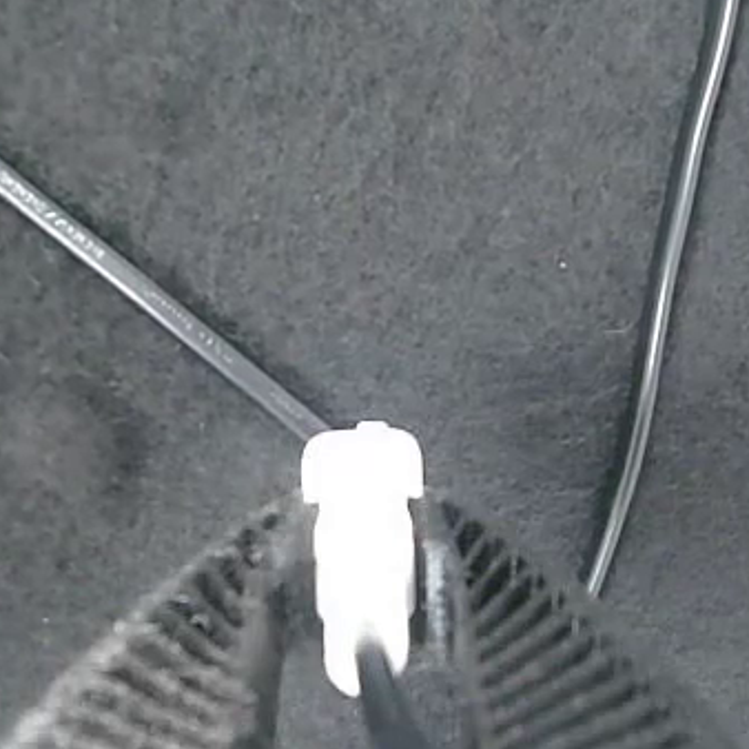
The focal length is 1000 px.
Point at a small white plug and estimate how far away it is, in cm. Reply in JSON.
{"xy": [364, 473], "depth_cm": 12.6}
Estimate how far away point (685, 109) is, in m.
0.161
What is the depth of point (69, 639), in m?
0.171
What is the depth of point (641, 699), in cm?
9.0
